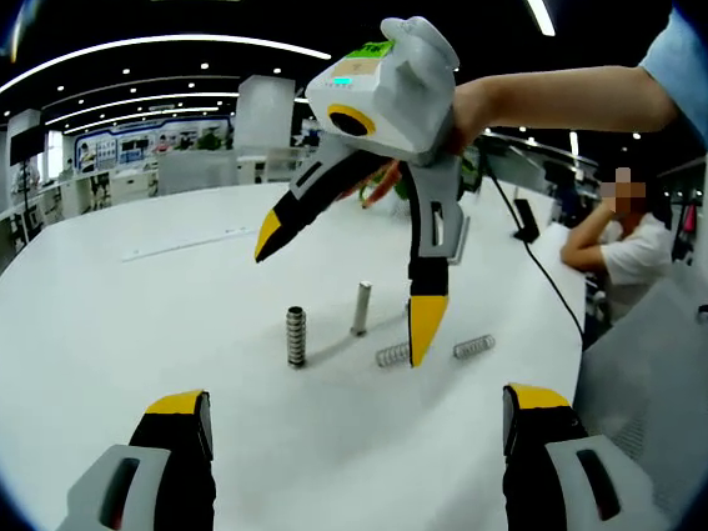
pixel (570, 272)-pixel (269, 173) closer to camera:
pixel (570, 272)
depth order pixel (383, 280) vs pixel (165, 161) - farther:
pixel (165, 161)
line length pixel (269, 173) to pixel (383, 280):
290.8cm
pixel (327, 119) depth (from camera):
13.7cm
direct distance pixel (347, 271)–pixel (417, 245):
24.7cm
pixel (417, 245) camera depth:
15.9cm
